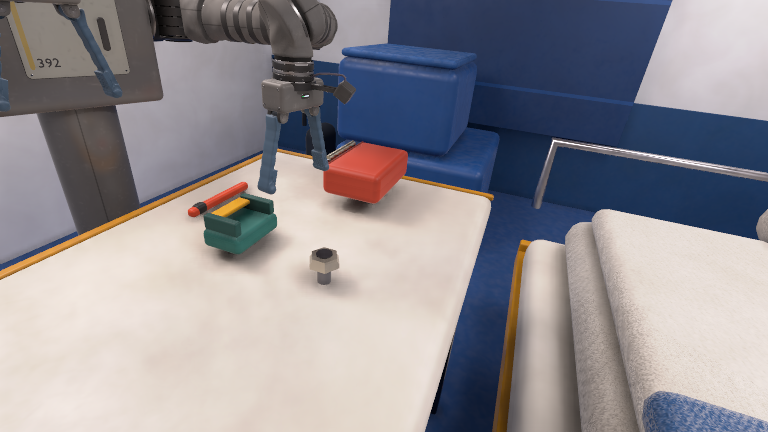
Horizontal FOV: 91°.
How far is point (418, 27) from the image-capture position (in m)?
2.865

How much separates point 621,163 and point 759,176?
1.530 meters

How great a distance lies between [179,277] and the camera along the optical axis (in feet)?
2.084

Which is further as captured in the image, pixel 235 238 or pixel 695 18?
pixel 695 18

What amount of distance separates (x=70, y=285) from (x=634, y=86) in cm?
306.2

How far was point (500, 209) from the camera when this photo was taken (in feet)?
9.657

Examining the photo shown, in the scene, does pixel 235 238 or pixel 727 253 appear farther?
pixel 727 253

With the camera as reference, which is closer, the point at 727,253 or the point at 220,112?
the point at 727,253

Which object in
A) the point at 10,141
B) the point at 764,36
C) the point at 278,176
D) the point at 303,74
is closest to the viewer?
the point at 303,74

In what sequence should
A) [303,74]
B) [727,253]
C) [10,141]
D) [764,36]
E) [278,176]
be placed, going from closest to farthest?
[303,74] < [278,176] < [727,253] < [10,141] < [764,36]

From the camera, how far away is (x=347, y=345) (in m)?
0.535

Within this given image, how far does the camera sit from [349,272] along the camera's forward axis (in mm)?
684

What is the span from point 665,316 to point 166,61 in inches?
115.39

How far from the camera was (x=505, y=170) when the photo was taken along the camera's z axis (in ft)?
10.314

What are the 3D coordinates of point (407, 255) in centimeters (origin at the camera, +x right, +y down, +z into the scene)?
(4.6, 7.7, 74.7)

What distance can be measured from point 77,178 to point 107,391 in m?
0.666

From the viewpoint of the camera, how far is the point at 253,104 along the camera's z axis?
11.226 ft

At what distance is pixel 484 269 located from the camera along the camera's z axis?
2214 mm

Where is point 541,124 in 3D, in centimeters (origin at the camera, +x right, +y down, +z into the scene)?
(117.1, -68.0, 284.2)

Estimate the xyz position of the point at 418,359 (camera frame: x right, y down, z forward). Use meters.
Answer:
(0.047, 0.196, 0.523)

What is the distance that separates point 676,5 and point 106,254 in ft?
10.666

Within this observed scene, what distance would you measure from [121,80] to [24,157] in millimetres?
1606

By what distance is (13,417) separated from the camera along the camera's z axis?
0.411 m
